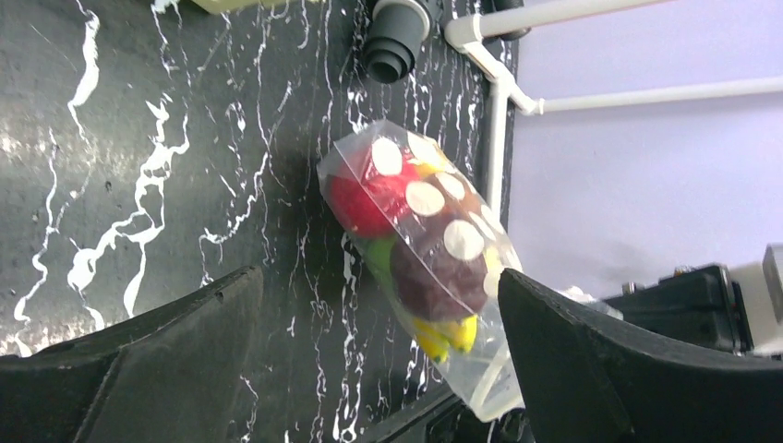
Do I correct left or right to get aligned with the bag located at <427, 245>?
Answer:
right
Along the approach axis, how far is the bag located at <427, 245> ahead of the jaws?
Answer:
0.081 metres
